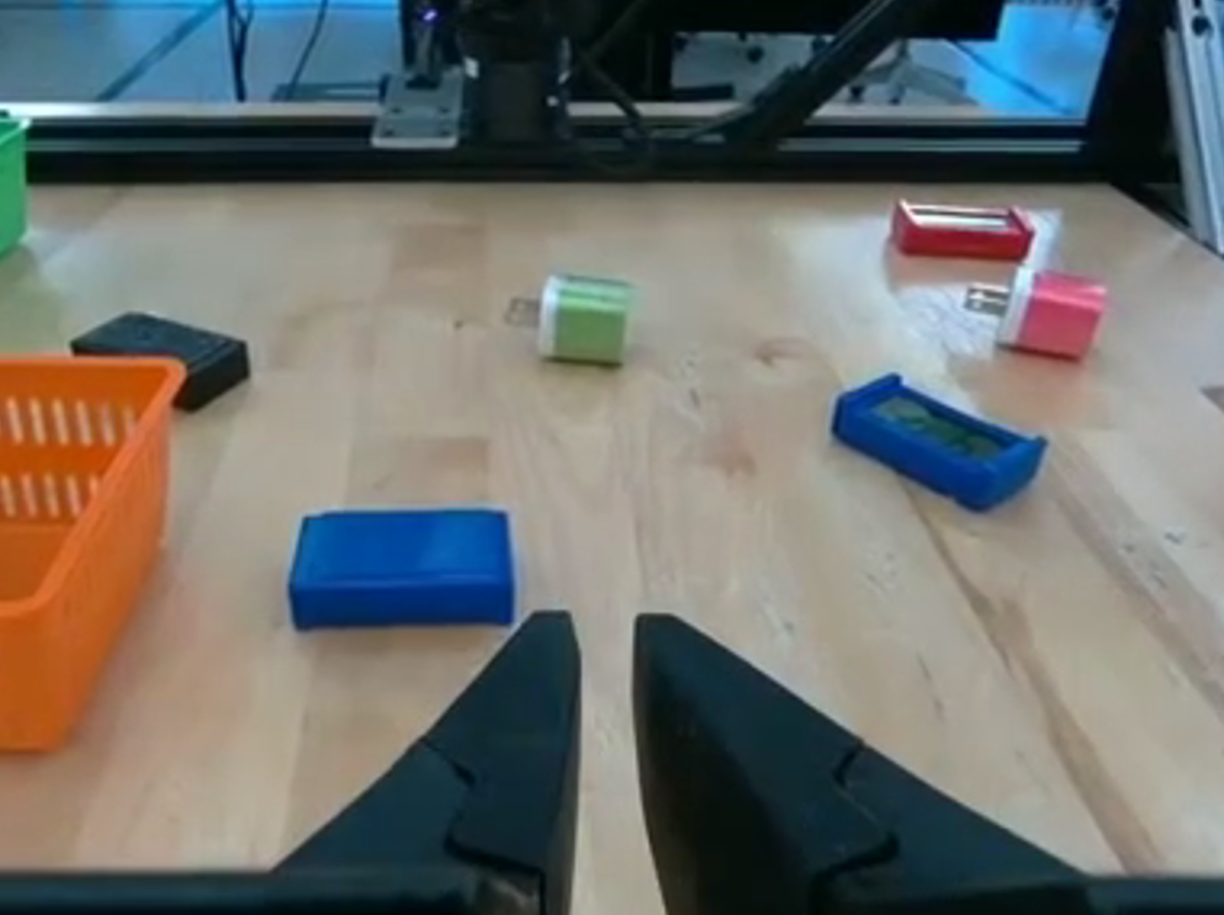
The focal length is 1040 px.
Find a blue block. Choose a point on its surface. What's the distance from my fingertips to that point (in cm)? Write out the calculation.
Where the fingertips would meet: pixel (600, 649), depth ≈ 11.0 cm
Blue block: pixel (390, 566), depth ≈ 28.8 cm
Forward = object depth − fingertip depth = 28.8 − 11.0 = 17.8 cm
Right of the fingertips ≈ -4.1 cm
Down from the fingertips ≈ 0.8 cm
Total distance = √(forward² + right² + down²) = √(17.8² + (-4.1)² + 0.8²) = 18.3 cm
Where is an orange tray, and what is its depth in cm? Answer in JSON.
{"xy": [4, 451], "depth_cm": 31.1}
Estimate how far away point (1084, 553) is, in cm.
31.8
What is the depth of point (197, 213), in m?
0.563
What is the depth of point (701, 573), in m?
0.310
